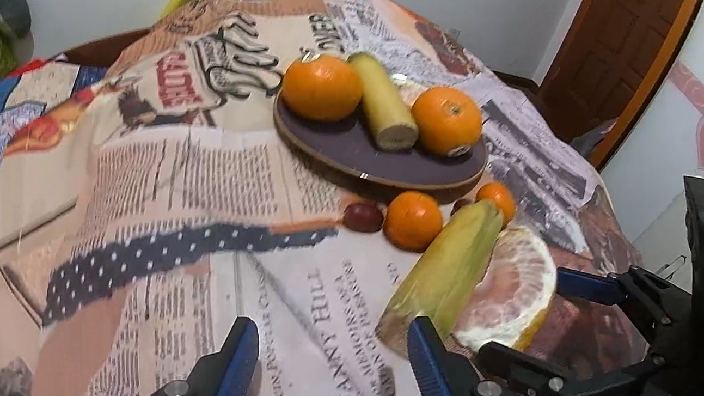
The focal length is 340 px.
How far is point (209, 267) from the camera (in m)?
0.169
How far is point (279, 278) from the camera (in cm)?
17.9
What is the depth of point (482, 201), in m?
0.204
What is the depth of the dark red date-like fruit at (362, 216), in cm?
22.4
